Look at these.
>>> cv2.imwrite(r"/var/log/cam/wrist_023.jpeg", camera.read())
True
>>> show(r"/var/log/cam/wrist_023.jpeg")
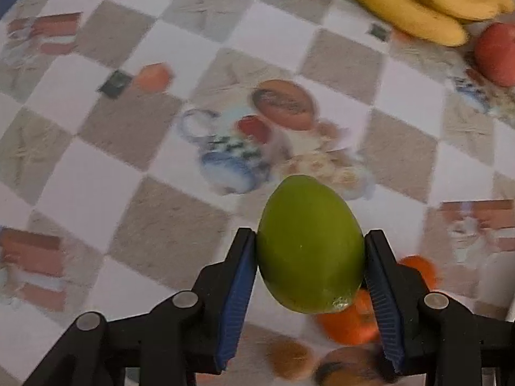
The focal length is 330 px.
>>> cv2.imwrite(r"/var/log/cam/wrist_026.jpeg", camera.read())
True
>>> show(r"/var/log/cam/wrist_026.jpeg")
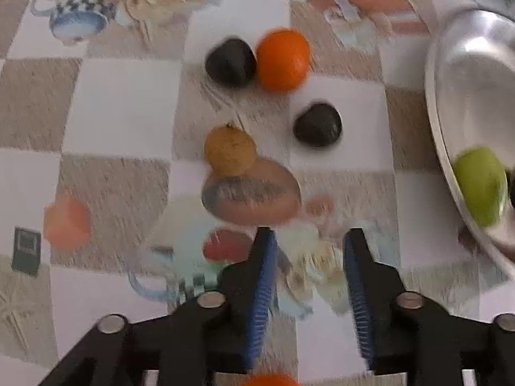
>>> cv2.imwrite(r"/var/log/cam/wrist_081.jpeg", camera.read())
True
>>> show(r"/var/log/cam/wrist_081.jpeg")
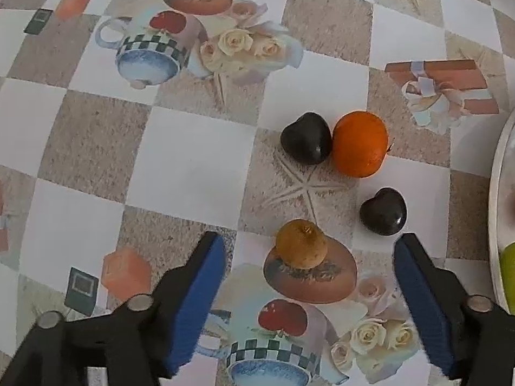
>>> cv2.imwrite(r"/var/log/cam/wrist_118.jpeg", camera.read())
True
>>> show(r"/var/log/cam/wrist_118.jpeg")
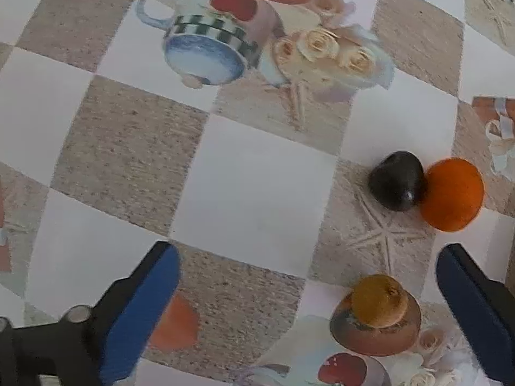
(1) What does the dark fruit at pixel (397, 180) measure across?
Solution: approximately 2.7 centimetres
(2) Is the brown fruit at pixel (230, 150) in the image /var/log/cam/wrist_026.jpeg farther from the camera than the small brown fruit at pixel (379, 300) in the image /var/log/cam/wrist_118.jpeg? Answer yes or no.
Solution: yes
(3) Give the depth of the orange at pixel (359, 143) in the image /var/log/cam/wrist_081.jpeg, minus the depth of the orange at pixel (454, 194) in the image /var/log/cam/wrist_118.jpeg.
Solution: 2.9 centimetres
